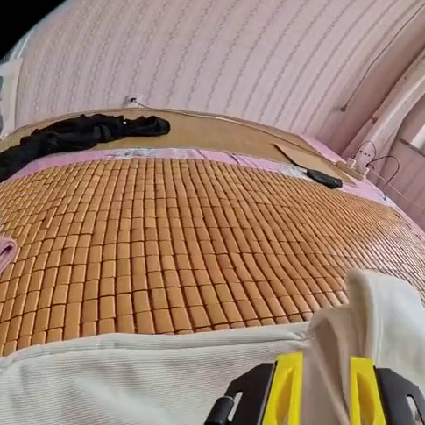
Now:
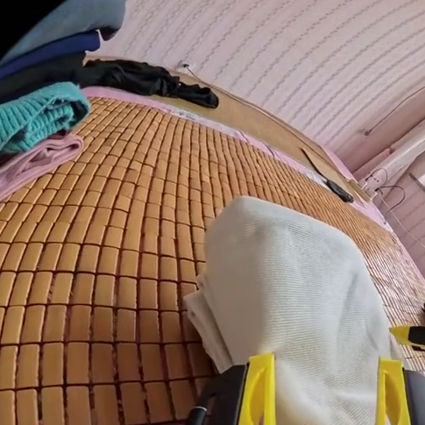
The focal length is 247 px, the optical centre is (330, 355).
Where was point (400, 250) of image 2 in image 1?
[407, 224]
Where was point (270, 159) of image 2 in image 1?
[233, 169]
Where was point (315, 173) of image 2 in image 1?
[291, 167]
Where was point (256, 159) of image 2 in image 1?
[214, 175]
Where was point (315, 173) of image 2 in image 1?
[293, 166]
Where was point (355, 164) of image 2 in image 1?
[341, 143]
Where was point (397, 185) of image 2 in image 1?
[390, 155]
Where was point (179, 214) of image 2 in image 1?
[119, 282]
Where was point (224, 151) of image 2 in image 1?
[175, 179]
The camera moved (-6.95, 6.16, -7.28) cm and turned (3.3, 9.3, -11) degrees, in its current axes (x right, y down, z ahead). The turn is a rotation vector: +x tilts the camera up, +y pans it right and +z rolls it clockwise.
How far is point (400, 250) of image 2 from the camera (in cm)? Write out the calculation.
In image 1: (407, 224)
Lens distortion: too large to triangulate
Estimated depth ≈ 112.4 cm
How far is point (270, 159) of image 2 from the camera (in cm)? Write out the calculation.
In image 1: (233, 169)
Lens distortion: too large to triangulate
Estimated depth ≈ 59.8 cm
